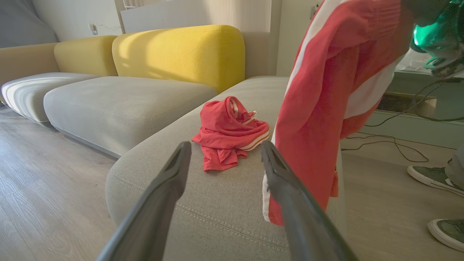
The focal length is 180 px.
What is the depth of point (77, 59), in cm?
173.7
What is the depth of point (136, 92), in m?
0.933
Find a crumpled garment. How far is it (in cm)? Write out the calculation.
Location: (224, 126)
Opposite edges: (201, 109), (245, 157)
Size in the image = √((245 − 201)² + (157 − 109)²) = 65 px
Real size ≈ 14.5 cm
Distance = focal length × real size ÷ size in the image = 180 × 14.5 ÷ 65 = 40.2 cm
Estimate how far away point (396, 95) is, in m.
1.051
